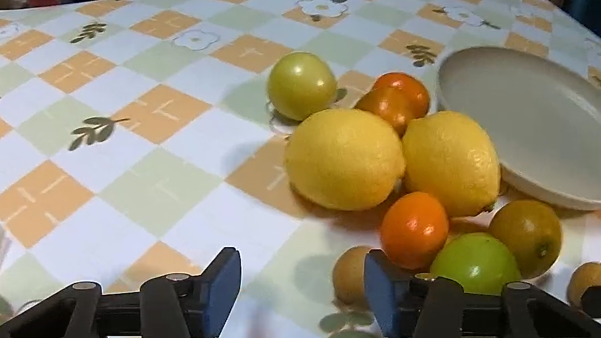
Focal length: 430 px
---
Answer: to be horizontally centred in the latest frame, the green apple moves left.
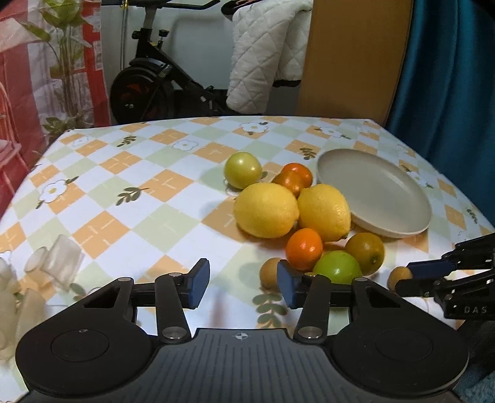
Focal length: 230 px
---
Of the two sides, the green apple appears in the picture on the right.
